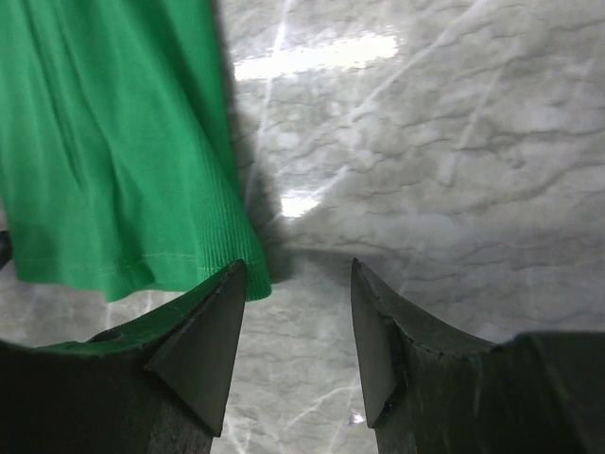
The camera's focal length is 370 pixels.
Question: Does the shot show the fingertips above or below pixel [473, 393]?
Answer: Above.

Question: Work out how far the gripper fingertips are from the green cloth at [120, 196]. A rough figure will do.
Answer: Approx. 10cm.

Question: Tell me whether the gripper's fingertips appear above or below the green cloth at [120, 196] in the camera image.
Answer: Below.

